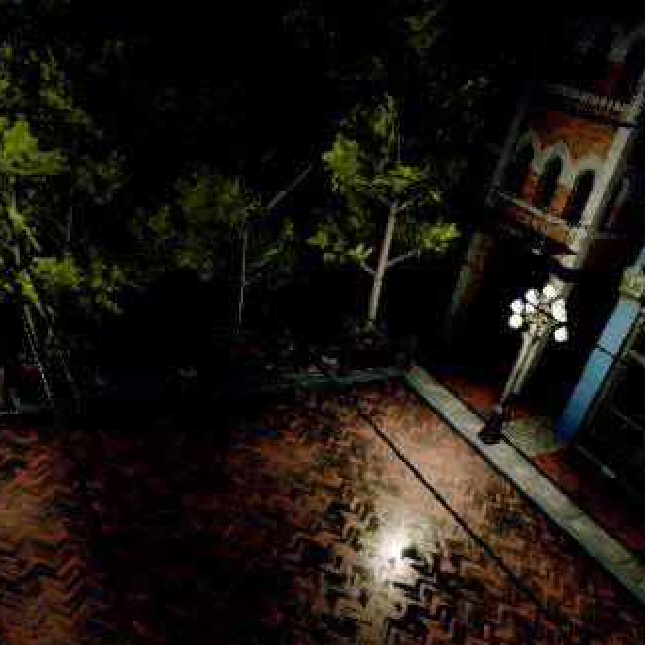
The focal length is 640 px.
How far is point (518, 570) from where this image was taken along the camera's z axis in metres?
10.5

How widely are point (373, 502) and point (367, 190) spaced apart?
6.28 metres

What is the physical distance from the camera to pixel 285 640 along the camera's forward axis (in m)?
8.35

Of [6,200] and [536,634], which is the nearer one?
[536,634]

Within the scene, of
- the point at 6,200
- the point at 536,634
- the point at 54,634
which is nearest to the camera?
the point at 54,634

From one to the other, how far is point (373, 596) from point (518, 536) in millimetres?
3506

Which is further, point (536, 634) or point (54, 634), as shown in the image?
point (536, 634)

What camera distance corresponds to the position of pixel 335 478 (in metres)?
11.9

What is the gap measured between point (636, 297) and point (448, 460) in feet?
16.2

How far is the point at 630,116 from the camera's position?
1370 cm

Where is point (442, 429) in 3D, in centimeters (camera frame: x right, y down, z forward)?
(276, 253, 1428)

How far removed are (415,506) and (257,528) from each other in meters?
3.13

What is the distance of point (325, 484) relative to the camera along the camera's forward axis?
38.2 feet

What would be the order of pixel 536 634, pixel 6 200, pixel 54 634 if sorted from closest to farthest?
pixel 54 634, pixel 536 634, pixel 6 200

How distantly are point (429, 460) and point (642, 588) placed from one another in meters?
4.55

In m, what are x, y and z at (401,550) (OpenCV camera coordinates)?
(1.36, 3.97, 10.44)

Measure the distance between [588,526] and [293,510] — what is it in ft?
19.0

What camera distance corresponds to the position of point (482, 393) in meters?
16.0

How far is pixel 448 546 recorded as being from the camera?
10764 millimetres

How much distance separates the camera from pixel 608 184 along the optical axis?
1410 cm

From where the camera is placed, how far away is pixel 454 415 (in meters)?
14.7

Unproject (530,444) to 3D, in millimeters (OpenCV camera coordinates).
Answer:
(4731, 2871, 14142)
